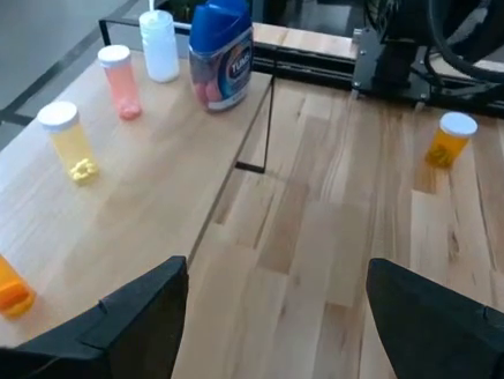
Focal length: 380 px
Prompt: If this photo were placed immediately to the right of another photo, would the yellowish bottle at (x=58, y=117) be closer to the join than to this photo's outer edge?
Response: Yes.

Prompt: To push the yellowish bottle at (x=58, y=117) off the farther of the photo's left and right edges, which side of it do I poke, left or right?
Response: Left.

